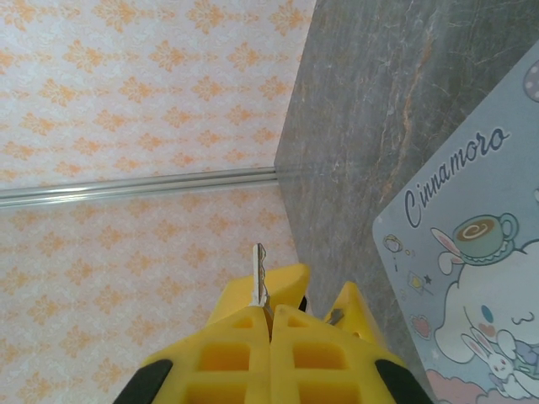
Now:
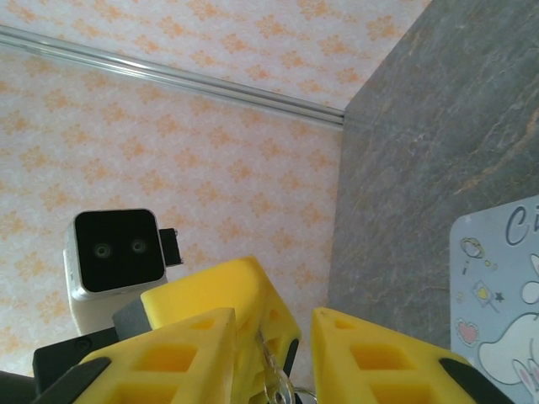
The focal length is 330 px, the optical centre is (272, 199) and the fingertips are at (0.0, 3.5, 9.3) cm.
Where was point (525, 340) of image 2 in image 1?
[460, 310]
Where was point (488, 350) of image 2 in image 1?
[442, 335]
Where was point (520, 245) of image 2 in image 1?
[420, 224]
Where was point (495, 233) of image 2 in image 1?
[402, 222]
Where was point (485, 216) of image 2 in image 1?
[389, 211]
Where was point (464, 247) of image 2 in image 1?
[387, 246]
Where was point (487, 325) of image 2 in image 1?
[431, 311]
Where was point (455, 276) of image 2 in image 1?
[392, 276]
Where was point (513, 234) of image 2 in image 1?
[413, 217]
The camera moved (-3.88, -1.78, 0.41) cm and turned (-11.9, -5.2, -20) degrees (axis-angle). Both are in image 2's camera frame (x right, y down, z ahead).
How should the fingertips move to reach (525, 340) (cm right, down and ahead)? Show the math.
In image 1: (460, 310)
Lens distortion: small
Without the rotation = (460, 310) rotated by (11.9, 5.2, 20) degrees = (449, 303)
Disparity in x = 449 − 525 = -76 px
Pixels from centre = 449 − 272 = 177 px
Depth = (focal length × move right − pixels from centre × move ahead) / disparity = (330 × (-3.88) − 177 × 0.41) / (-76) = (-1280.4 − 72.57) / (-76) = -1352.97 / (-76) = 17.8 cm
Right of the camera ≈ 13.8 cm
Down from the camera ≈ 7.7 cm
From the fingertips = (right, down, depth) − fingertips = (13.8, 7.7, 17.8) − (0.0, 3.5, 9.3) = (13.8, 4.2, 8.5) cm
Would closing now pinch that exact spot? no
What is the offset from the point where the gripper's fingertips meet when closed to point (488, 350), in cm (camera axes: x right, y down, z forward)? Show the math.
In image 1: (442, 335)
Lens distortion: small
Without the rotation = (442, 335) rotated by (11.9, 5.2, 20) degrees = (422, 317)
Disparity in x = 422 − 488 = -66 px
Pixels from centre = 422 − 272 = 150 px
Depth = (focal length × move right − pixels from centre × move ahead) / disparity = (330 × (-3.88) − 150 × 0.41) / (-66) = (-1280.4 − 61.5) / (-66) = -1341.9 / (-66) = 20.3 cm
Right of the camera ≈ 13.4 cm
Down from the camera ≈ 9.4 cm
From the fingertips = (right, down, depth) − fingertips = (13.4, 9.4, 20.3) − (0.0, 3.5, 9.3) = (13.4, 5.9, 11.0) cm
Would closing now pinch that exact spot? no
